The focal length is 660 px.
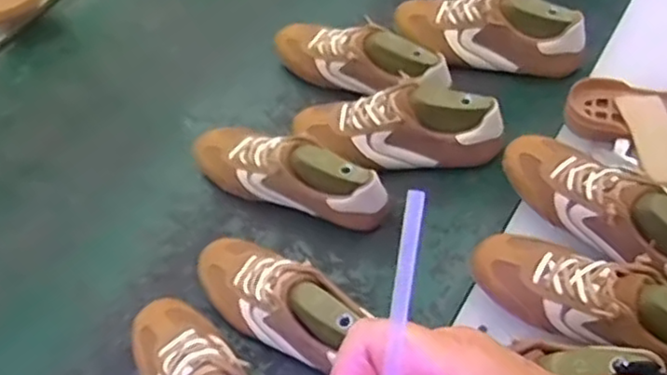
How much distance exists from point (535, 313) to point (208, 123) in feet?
1.84

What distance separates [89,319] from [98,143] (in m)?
0.27

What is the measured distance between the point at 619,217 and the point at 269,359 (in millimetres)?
411

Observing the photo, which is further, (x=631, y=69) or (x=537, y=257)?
(x=631, y=69)

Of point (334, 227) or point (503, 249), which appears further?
point (334, 227)

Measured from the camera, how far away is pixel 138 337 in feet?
2.49

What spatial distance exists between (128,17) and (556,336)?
2.965ft

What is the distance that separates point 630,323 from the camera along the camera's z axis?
55.6 cm

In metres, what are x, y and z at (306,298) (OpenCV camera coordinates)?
(-0.025, 0.113, 0.668)

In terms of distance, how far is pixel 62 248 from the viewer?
876 mm

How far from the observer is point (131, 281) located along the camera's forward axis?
0.84 m

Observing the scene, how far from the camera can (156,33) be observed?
1.16m

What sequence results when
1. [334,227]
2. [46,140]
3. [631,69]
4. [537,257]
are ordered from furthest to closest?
[631,69]
[46,140]
[334,227]
[537,257]

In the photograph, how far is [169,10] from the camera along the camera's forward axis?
1.20 m

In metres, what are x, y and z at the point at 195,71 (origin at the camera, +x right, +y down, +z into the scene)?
(-0.213, -0.182, 1.091)

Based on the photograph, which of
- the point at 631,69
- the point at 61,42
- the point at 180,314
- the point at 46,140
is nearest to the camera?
the point at 180,314

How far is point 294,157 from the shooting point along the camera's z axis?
0.79m

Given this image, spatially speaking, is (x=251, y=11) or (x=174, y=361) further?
(x=251, y=11)

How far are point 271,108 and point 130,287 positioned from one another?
12.75 inches

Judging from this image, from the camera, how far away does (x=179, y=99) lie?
3.404ft

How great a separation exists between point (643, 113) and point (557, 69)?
0.19 meters

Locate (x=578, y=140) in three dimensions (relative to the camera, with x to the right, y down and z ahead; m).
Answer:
(0.300, -0.058, 0.779)

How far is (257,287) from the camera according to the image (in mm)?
726
